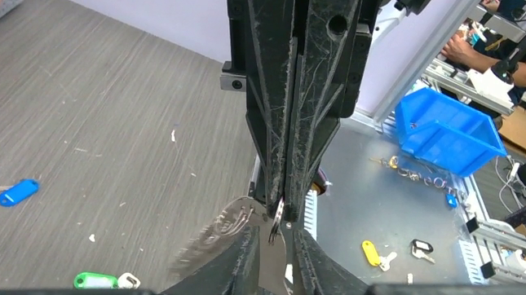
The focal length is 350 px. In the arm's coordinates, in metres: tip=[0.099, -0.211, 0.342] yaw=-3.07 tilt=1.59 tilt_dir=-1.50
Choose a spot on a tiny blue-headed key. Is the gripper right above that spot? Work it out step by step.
Tiny blue-headed key: pixel (18, 192)
Where the gripper would land: (273, 230)
Gap right in the picture ≈ -0.228 m
Gap up in the picture ≈ 0.205 m
Picture right, in the arm's axes = (cos(yaw), sin(yaw)) = (cos(-3.07), sin(-3.07)) = (-0.997, -0.072)
Picture up, in the arm's axes = (-sin(yaw), cos(yaw)) = (0.072, -0.997)
Move = gap right × picture right + gap up × picture up = -0.228 × (-0.997, -0.072) + 0.205 × (0.072, -0.997) = (0.242, -0.188) m
Target = tip + move = (0.099, -0.211) + (0.242, -0.188) = (0.341, -0.399) m
Length of the move = √(0.242² + (-0.188)²) = 0.306 m
Lined up (within 0.02 m)? 0.306 ≥ 0.02, so no
